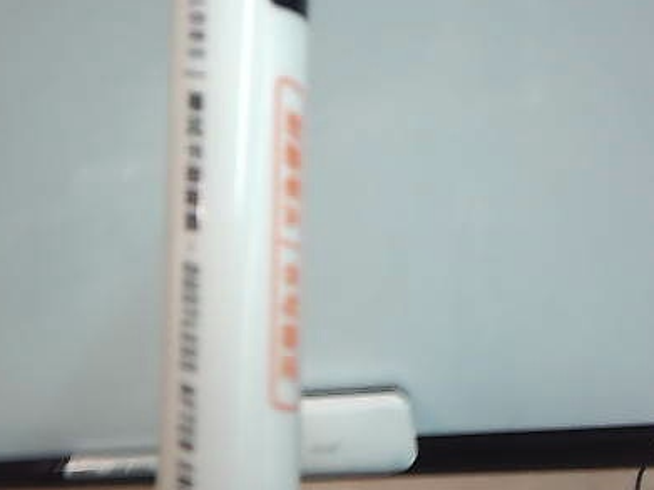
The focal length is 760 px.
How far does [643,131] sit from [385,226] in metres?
0.16

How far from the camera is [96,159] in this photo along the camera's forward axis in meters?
0.50

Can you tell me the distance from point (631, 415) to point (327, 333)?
217mm

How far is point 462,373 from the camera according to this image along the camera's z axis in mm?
535

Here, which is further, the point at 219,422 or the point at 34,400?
the point at 34,400

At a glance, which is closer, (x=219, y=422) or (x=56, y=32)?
(x=219, y=422)

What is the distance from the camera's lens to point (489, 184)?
467 mm

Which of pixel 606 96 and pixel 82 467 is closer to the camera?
pixel 606 96

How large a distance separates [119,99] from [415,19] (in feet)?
0.63

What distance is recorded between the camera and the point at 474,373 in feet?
1.75

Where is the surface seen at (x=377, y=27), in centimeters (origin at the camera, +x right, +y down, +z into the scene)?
(2.8, -12.3, 43.4)

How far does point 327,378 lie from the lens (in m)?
0.56

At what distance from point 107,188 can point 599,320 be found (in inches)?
13.26

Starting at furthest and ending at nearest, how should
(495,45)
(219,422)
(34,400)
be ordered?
1. (34,400)
2. (495,45)
3. (219,422)

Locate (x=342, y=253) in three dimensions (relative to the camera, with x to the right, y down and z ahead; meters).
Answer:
(0.010, 0.006, 0.506)

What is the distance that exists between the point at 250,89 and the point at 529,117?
39.0 cm

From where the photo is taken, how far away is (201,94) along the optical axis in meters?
0.08

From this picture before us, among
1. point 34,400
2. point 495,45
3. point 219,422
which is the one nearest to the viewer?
point 219,422

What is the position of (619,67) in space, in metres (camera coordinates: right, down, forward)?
(0.160, -0.097, 0.423)

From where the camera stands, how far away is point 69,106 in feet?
1.60

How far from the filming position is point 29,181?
1.706ft

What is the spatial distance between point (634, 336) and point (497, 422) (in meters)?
0.11

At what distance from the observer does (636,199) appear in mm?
456
